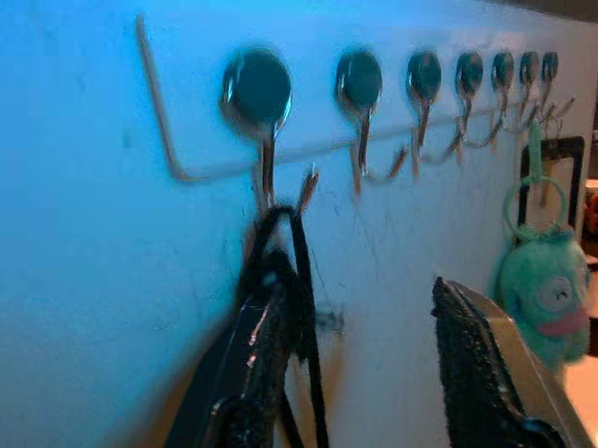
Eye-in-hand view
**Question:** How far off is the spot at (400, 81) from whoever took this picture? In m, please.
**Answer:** 0.144m.

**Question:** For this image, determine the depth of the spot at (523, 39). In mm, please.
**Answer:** 222mm.

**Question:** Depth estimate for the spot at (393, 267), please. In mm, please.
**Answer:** 168mm.

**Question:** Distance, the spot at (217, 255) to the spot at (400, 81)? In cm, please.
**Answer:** 9.5cm.

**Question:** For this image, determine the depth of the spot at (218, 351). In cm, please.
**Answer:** 7.9cm.

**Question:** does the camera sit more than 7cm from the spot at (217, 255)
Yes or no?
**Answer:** Yes.

